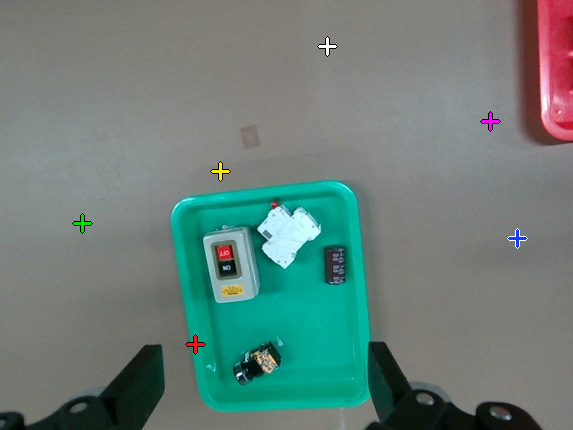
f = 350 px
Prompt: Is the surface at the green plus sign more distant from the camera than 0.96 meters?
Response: No.

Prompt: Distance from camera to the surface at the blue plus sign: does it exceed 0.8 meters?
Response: No.

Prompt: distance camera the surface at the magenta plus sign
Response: Approx. 0.457 meters.

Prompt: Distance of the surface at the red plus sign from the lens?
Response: Approx. 0.516 meters.

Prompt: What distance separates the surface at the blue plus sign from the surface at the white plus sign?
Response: Approx. 0.370 meters.

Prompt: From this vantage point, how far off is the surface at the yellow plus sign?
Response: Approx. 0.504 meters.

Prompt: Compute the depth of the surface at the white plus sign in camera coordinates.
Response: Approx. 0.464 meters.

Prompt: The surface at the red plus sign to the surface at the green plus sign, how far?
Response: Approx. 0.258 meters.

